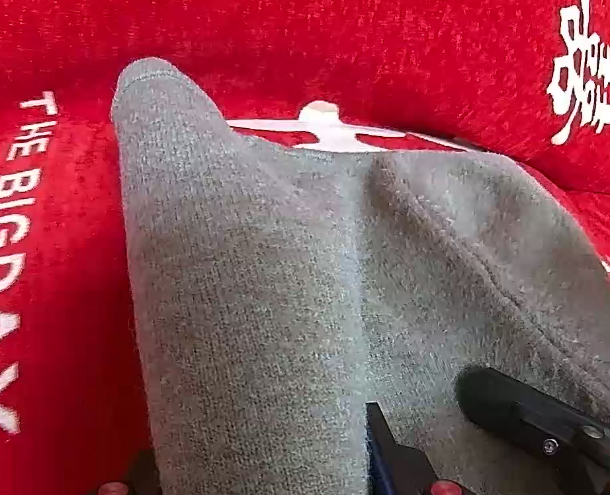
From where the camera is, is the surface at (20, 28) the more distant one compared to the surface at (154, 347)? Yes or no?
yes

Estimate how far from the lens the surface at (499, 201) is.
about 0.165m

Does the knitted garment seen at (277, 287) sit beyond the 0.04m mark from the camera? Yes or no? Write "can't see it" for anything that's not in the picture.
yes

